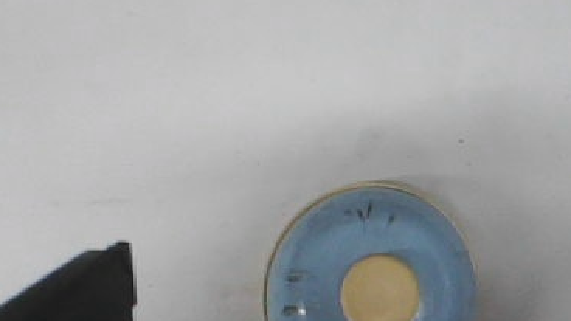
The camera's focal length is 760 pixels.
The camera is 240 millimeters above the tabletop.
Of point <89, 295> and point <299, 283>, point <89, 295> is higher.
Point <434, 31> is 0 millimeters above the tabletop.
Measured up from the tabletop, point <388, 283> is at 41 millimeters.
